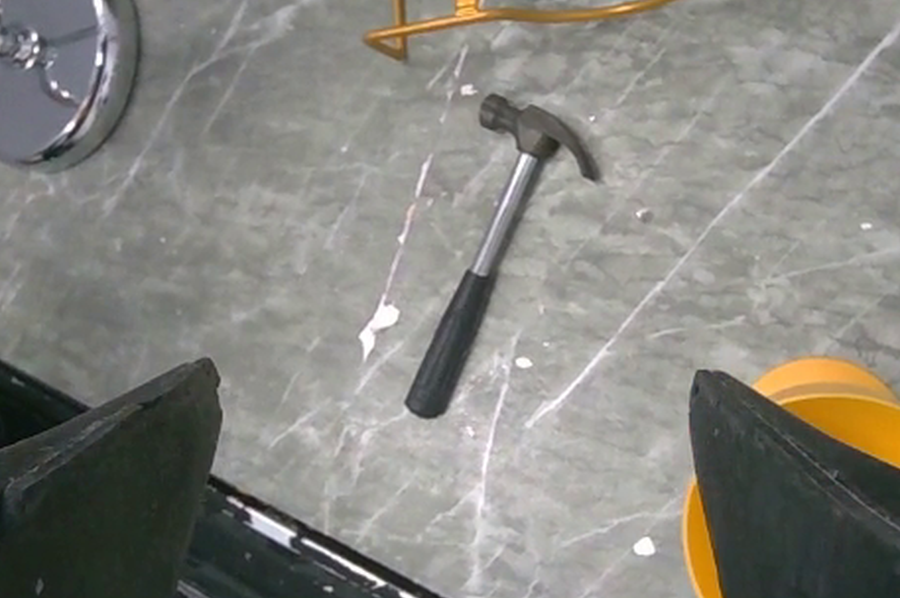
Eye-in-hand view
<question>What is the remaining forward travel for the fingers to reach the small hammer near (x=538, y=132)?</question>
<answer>9.3 in</answer>
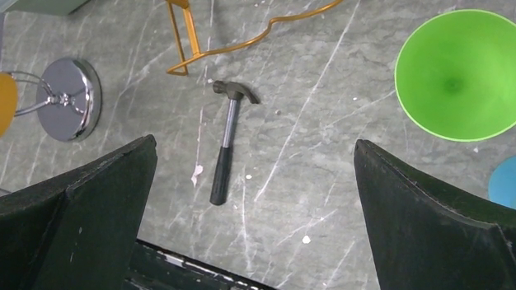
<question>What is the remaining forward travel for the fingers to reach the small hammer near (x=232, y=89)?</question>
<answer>9.1 in</answer>
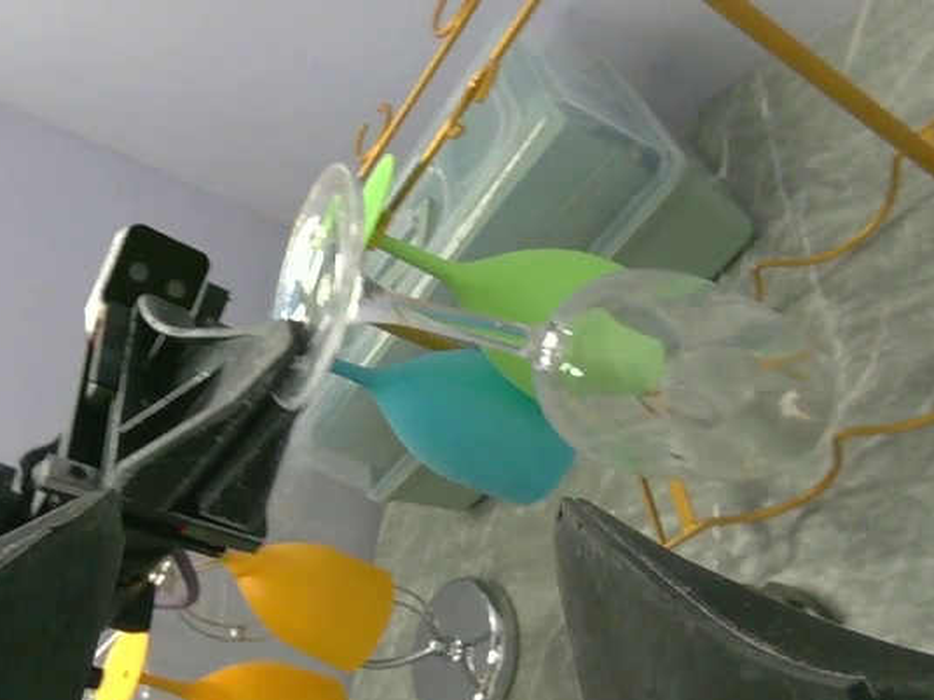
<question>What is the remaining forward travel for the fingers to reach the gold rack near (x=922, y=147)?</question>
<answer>10.3 in</answer>
